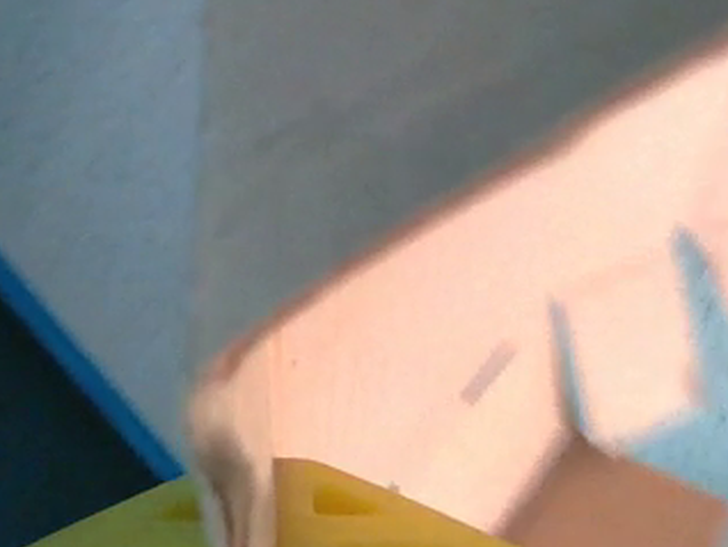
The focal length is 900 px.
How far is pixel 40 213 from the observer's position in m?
0.61

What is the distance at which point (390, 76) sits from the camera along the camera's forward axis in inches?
2.91

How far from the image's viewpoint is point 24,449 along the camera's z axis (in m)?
0.71

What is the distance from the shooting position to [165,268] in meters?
0.55

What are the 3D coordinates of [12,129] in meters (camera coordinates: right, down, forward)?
(-0.235, -0.096, 0.572)

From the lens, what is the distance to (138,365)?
0.65 m

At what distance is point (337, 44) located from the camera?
77 mm

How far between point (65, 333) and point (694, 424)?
49.3 centimetres

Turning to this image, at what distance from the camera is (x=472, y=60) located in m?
0.07

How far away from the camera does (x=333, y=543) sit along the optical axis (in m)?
0.07

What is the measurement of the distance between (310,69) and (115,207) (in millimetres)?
495

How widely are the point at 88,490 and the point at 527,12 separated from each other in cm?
72.1

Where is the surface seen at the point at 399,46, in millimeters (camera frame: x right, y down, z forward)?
(3, -19, 75)

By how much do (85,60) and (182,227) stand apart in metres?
0.11

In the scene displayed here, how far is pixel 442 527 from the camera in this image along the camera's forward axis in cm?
7.9

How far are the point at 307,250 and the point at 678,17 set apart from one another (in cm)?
3.2

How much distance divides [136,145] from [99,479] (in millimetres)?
347

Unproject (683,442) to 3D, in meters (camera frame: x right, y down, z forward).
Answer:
(0.128, 0.068, 0.392)
